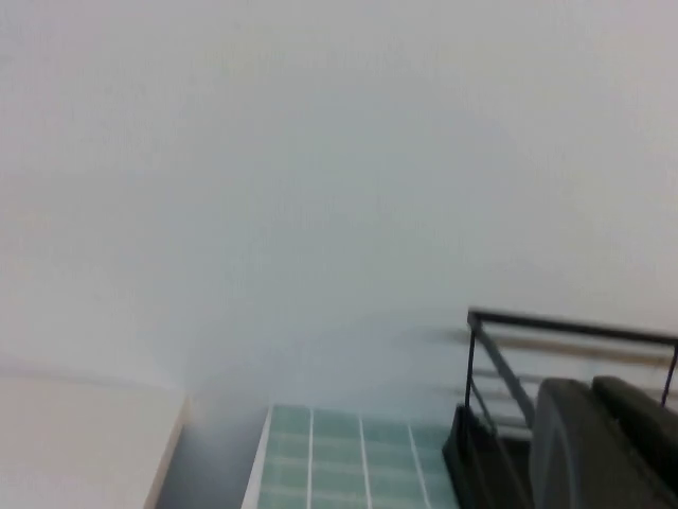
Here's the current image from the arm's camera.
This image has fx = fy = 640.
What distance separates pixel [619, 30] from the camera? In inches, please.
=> 22.7 inches
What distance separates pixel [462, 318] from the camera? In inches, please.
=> 25.2 inches
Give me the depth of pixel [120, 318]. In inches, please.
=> 25.3 inches
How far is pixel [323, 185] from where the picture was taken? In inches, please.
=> 24.0 inches
